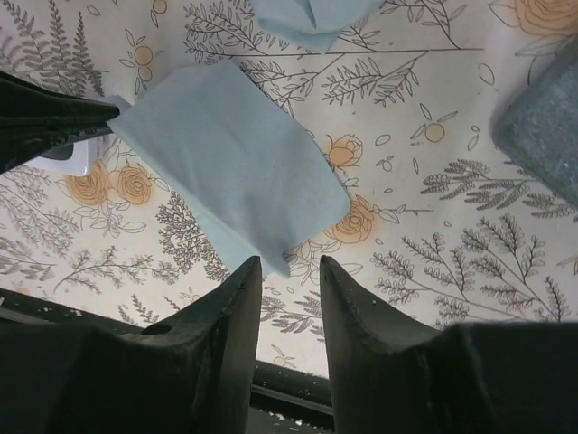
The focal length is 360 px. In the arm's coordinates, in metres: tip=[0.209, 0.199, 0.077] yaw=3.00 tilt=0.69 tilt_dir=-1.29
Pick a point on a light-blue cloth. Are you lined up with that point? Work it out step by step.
Light-blue cloth: at (257, 184)
Where the gripper would land if lowered vertically: (324, 227)
Offset right in the picture ≈ -0.037 m
Offset up in the picture ≈ 0.025 m
Picture right, in the arm's axes = (cos(yaw), sin(yaw)) = (cos(3.00), sin(3.00)) = (-0.990, 0.141)
Picture up, in the arm's axes = (-sin(yaw), cos(yaw)) = (-0.141, -0.990)
Move = offset right × picture right + offset up × picture up = -0.037 × (-0.990, 0.141) + 0.025 × (-0.141, -0.990) = (0.033, -0.030) m
New position = tip + move = (0.209, 0.199) + (0.033, -0.030) = (0.242, 0.169) m
Length of the move = √(0.033² + (-0.030)²) = 0.045 m
Lined up (within 0.02 m)? 0.045 ≥ 0.02, so no
